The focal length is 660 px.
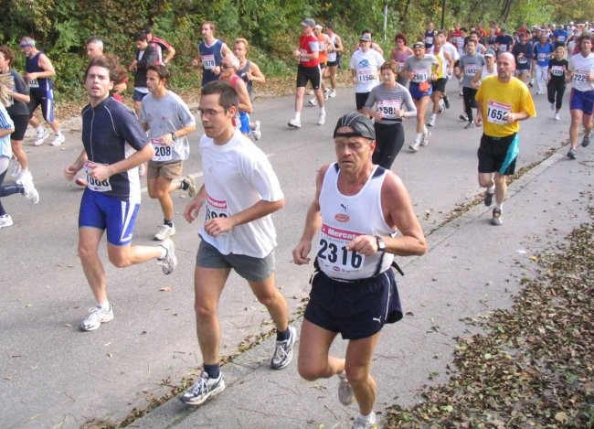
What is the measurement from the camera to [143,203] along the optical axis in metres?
8.25

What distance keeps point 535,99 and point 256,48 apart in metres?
9.03

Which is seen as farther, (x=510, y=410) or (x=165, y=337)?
(x=165, y=337)

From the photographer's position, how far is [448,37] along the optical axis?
29266 millimetres

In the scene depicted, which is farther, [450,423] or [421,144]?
[421,144]

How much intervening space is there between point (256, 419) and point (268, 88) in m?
15.3

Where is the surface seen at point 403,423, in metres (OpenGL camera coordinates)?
(0.65, -1.27, -4.01)

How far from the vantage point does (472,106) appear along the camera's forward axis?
14703 mm

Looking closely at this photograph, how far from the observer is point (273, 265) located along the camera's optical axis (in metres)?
4.39

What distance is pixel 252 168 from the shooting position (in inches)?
161

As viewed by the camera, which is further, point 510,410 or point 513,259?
point 513,259

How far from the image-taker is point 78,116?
13617 millimetres

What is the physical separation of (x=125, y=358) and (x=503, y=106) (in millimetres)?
5340

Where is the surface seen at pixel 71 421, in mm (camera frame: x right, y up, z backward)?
(-1379, -1264, -4020)

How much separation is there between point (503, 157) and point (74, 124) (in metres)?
8.53

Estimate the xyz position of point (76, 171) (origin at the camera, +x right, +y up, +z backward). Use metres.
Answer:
(-1.88, 0.37, -5.60)

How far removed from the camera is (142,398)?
4.27 meters

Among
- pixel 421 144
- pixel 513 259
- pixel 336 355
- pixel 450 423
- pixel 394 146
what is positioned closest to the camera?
pixel 450 423

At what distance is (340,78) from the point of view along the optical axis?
2188 cm

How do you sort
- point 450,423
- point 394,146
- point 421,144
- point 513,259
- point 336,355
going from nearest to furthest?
point 450,423
point 336,355
point 513,259
point 394,146
point 421,144

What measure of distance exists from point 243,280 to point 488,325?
7.25 feet

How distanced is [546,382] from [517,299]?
4.83ft

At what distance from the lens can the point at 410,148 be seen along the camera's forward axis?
1177 centimetres
